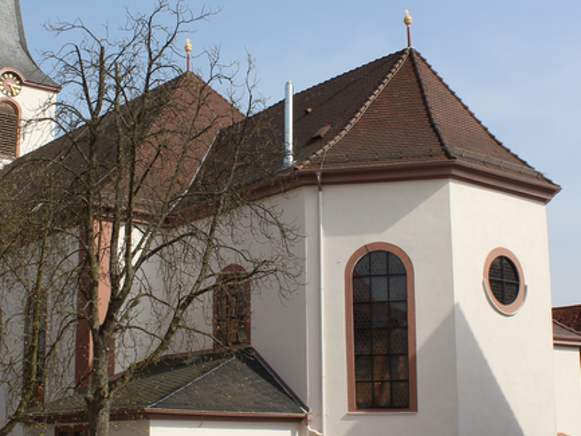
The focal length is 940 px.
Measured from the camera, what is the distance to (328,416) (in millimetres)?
20518

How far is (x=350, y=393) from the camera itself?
2053 cm

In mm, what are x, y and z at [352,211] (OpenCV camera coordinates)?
(1393, -155, 21372)

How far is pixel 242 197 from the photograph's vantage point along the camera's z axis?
22216 millimetres

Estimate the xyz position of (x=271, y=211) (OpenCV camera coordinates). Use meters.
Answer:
(-0.43, -0.15, 21.11)

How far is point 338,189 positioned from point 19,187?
9.55m

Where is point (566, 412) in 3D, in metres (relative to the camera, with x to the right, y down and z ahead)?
(7.55, 5.32, 26.30)

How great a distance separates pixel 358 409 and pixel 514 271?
16.4 feet

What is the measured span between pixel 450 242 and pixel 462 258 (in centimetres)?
48

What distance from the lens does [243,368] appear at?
21.4m

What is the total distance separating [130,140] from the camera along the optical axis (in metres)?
17.3

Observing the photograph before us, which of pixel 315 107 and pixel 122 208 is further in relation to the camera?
pixel 315 107

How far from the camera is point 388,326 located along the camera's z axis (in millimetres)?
20892

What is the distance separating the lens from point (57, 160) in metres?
18.1

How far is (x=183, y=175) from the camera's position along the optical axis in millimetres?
23215

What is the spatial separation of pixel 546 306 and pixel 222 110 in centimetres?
1271

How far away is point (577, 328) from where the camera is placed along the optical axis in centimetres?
4589

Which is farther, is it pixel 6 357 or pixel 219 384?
pixel 6 357

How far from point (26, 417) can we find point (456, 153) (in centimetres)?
1126

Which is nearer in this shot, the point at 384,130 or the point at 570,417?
the point at 384,130

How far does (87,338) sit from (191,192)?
261 inches
